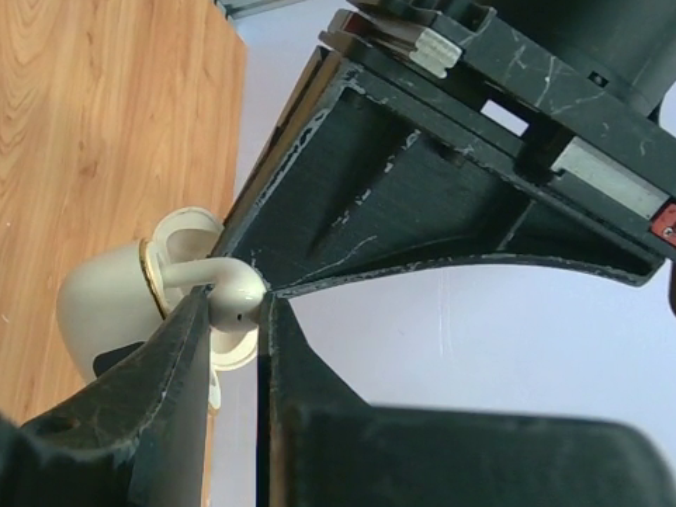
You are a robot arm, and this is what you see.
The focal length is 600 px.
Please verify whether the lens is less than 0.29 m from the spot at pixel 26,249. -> no
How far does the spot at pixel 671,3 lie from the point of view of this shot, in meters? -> 0.138 m
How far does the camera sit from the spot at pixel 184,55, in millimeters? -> 628 mm
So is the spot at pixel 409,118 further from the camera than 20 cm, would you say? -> no
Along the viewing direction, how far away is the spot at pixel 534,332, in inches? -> 22.4 in
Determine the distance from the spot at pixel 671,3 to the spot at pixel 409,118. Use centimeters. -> 5.9 cm
